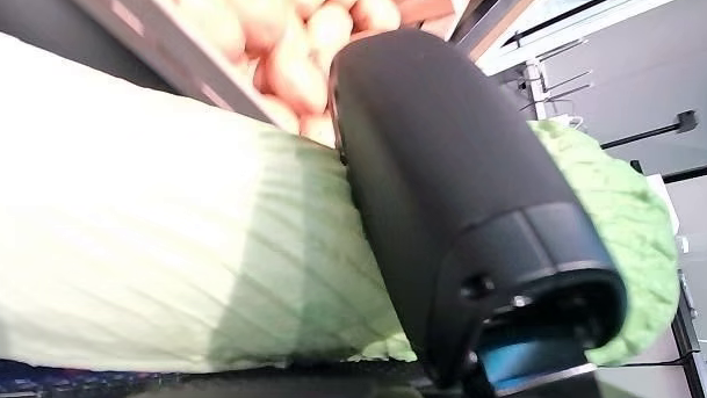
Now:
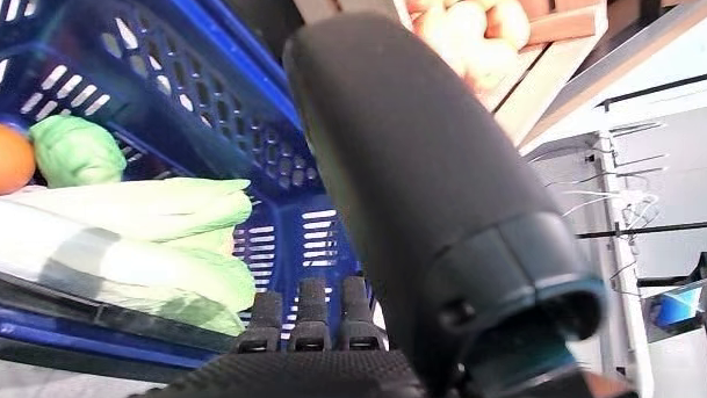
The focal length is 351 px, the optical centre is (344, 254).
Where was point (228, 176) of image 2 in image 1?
hidden
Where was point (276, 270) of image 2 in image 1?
hidden
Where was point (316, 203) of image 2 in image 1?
hidden
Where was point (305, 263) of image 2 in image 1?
hidden
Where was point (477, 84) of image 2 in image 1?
hidden
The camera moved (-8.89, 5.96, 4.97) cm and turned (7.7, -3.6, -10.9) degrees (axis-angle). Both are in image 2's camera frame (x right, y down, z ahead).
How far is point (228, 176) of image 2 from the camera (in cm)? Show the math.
Same point in image 1: hidden, so can't triangulate
Estimated depth ≈ 49.9 cm
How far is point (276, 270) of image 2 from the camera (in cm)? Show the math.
Same point in image 1: hidden, so can't triangulate
Estimated depth ≈ 49.9 cm
